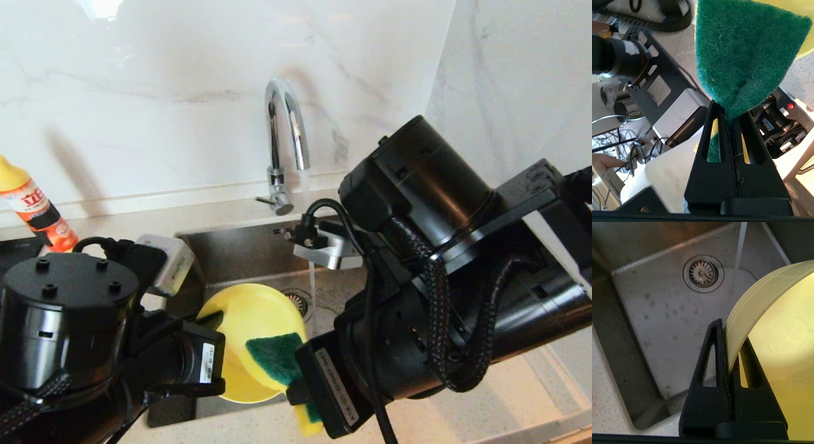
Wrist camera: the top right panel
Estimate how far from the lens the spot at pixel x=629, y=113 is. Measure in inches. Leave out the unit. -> 67.6
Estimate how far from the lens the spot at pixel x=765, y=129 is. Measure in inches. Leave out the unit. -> 39.6
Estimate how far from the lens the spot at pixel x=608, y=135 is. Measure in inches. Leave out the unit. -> 93.3
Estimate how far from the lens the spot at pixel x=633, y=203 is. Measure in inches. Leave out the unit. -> 7.7
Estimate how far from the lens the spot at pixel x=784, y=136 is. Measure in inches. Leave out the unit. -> 43.4
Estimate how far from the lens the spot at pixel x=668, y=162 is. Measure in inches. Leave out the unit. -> 9.4
